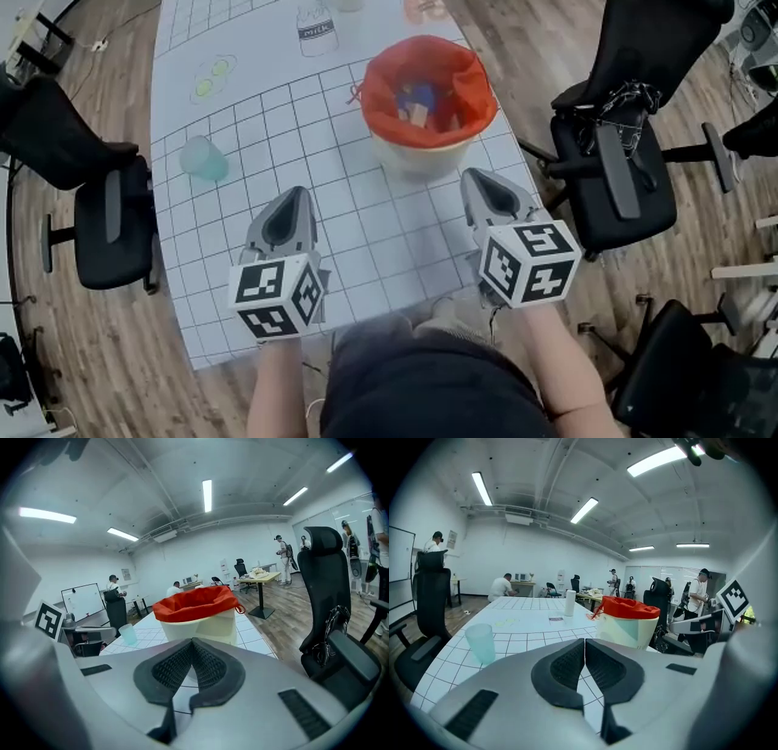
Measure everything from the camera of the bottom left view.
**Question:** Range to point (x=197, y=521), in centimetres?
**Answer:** Looks like 320.6cm.

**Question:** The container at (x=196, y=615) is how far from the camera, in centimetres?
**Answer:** Estimated at 13.7cm.

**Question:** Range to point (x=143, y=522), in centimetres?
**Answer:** Looks like 272.5cm.

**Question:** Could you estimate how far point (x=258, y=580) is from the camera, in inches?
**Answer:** Depth: 47.8in.

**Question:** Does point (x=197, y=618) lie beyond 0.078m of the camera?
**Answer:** Yes.

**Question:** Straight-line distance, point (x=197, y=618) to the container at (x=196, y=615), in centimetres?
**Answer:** Around 0.5cm.

